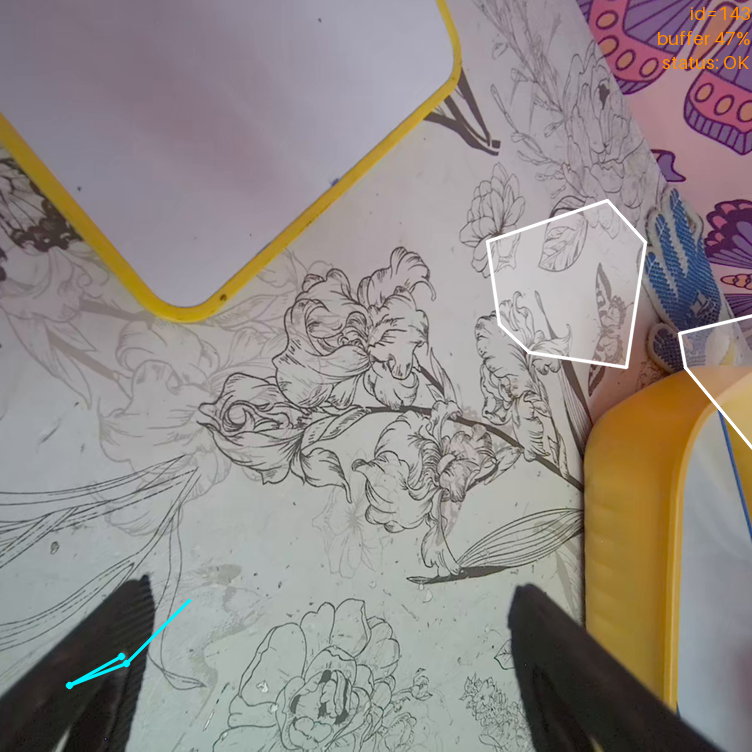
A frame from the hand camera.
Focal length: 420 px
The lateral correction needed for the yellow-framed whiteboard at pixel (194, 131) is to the left.
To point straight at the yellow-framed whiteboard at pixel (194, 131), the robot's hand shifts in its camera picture up.
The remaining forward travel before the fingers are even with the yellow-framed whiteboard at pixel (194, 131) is 4.9 inches.
